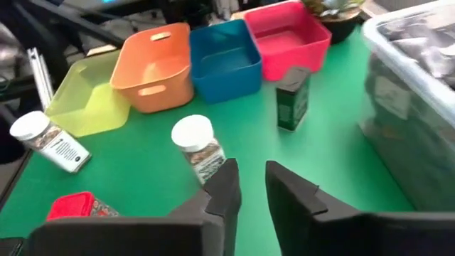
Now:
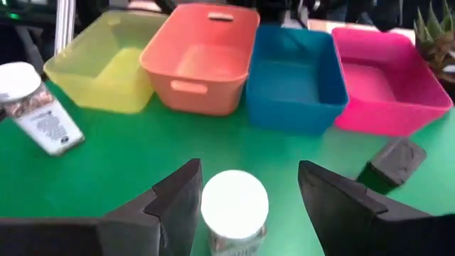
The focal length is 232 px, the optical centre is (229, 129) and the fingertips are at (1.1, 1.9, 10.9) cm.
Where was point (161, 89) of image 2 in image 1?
[134, 100]
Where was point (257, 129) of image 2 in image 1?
[213, 104]
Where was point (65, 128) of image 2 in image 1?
[75, 150]
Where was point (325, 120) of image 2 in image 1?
[255, 76]
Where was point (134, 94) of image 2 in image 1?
[116, 111]
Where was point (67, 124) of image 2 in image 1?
[76, 146]
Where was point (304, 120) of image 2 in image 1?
[241, 82]
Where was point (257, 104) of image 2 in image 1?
[205, 84]
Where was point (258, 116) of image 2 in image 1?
[210, 94]
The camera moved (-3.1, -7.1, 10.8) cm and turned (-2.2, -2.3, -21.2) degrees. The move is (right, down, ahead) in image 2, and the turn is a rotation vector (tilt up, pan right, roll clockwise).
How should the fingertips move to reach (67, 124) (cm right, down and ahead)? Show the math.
Match in image 1: (76, 146)
Lens distortion: small
Without the rotation = (76, 146) rotated by (2.2, 2.3, 21.2) degrees = (94, 83)
Disparity in y = 83 − 124 = -41 px
Pixels from centre = 83 − 129 = -46 px
Depth = (focal length × move down − pixels from centre × move ahead) ÷ disparity = (232 × (-7.1) − (-46) × 10.8) ÷ (-41) = (-1647.2 − (-496.8)) ÷ (-41) = -1150.4 ÷ (-41) = 28.1 cm
Right of the camera ≈ -19.9 cm
Down from the camera ≈ -0.6 cm
Offset = (right, down, depth) − fingertips = (-19.9, -0.6, 28.1) − (1.1, 1.9, 10.9) = (-21.0, -2.5, 17.2) cm
If I closed now, would that point be between the fingertips? no
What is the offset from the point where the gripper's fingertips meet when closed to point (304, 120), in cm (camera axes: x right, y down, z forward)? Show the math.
Match in image 1: (241, 82)
Lens distortion: small
Without the rotation = (241, 82) rotated by (2.2, 2.3, 21.2) degrees = (268, 82)
Disparity in y = 82 − 120 = -38 px
Pixels from centre = 82 − 129 = -47 px
Depth = (focal length × move down − pixels from centre × move ahead) ÷ disparity = (232 × (-7.1) − (-47) × 10.8) ÷ (-38) = (-1647.2 − (-507.6)) ÷ (-38) = -1139.6 ÷ (-38) = 30.0 cm
Right of the camera = (x − centre x) × depth ÷ focal length = (304 − 229) × 30.0 ÷ 232 = 9.7 cm
Down from the camera = (y − centre y) × depth ÷ focal length = (120 − 129) × 30.0 ÷ 232 = -1.2 cm
Offset = (right, down, depth) − fingertips = (9.7, -1.2, 30.0) − (1.1, 1.9, 10.9) = (8.6, -3.1, 19.1) cm
If I closed now, would that point be between the fingertips? no
